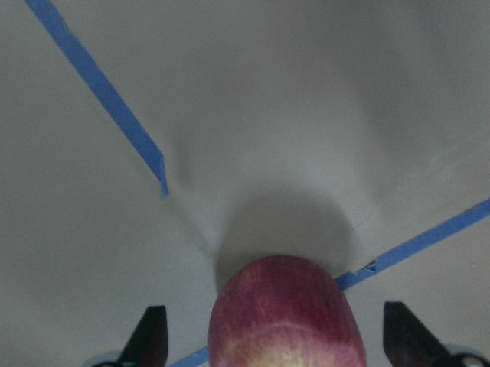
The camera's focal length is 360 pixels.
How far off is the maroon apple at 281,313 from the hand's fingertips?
0.2 in

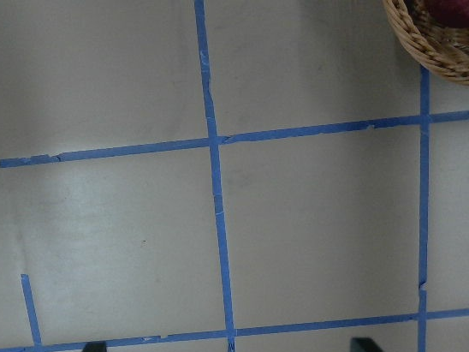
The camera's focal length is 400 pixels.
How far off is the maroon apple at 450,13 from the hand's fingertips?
15.8 in

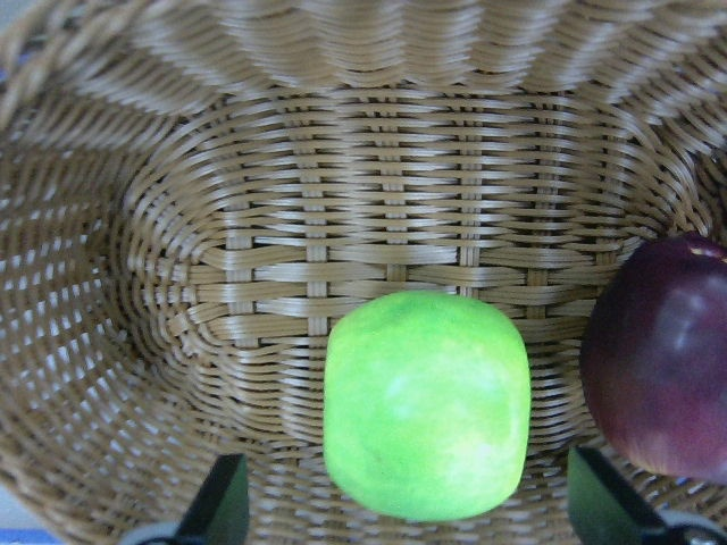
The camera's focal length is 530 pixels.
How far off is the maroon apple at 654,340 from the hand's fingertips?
3.8 in

